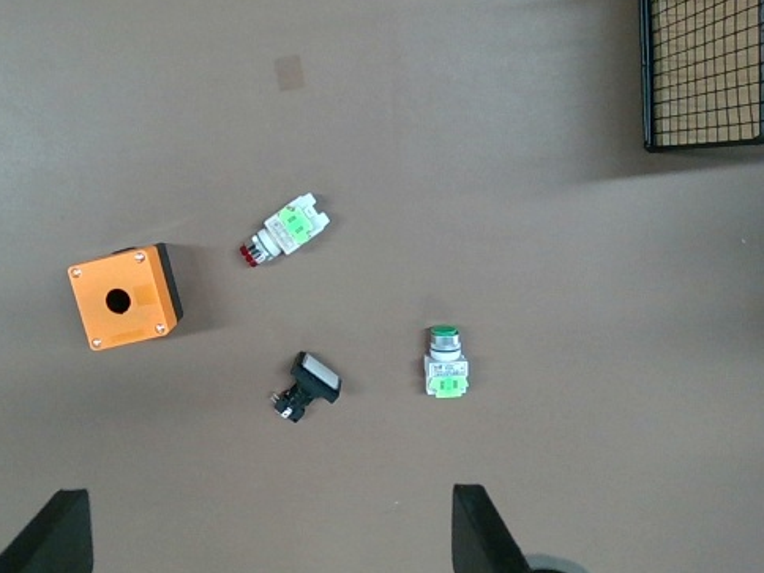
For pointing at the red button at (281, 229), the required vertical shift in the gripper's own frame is up.
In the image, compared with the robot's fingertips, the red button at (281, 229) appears higher.
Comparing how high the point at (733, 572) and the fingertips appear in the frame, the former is lower.
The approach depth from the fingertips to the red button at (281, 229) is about 15.4in.
